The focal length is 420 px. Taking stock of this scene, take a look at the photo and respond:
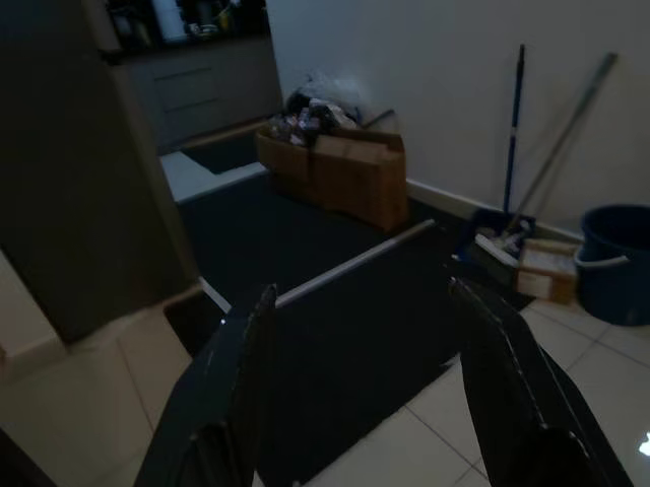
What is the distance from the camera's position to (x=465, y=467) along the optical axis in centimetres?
88.5

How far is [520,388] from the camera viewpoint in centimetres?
7.2

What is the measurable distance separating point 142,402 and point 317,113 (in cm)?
129.6

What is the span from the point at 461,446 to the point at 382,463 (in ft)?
0.591

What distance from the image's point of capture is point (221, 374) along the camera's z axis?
72 millimetres

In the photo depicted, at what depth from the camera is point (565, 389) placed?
0.231ft

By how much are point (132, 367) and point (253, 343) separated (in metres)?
1.305

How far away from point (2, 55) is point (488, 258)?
145.0cm

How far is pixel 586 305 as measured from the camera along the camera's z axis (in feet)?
3.929

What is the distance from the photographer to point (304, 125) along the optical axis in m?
1.817

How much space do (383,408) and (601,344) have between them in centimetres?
61.0

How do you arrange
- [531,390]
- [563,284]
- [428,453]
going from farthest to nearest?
[563,284] → [428,453] → [531,390]

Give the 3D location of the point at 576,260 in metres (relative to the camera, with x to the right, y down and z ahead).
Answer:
(0.706, 0.053, 1.193)

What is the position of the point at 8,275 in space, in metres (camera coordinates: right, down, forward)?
(-0.888, 0.092, 1.136)

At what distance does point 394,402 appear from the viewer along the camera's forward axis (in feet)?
3.361

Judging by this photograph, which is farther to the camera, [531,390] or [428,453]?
[428,453]

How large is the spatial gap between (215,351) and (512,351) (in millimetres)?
55

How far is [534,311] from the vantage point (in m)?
1.223

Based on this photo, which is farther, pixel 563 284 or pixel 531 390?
pixel 563 284

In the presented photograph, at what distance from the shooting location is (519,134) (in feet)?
4.546

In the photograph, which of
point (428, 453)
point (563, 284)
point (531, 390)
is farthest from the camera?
point (563, 284)

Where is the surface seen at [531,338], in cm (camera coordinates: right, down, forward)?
(3.8, 1.8, 7.9)
